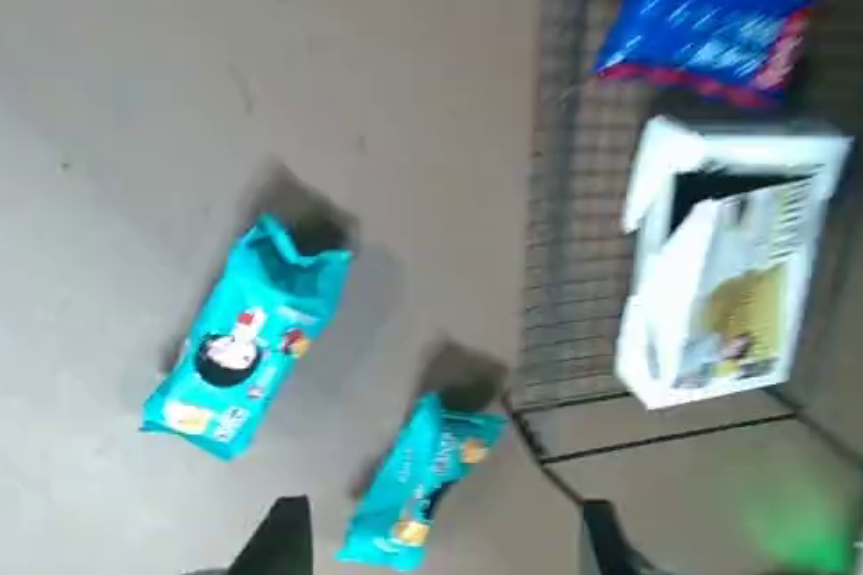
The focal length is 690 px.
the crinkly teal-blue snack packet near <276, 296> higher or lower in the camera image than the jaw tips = Higher.
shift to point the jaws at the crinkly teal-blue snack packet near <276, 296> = Left 0.09 m and up 0.03 m.
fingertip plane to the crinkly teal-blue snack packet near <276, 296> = 0.17 m.
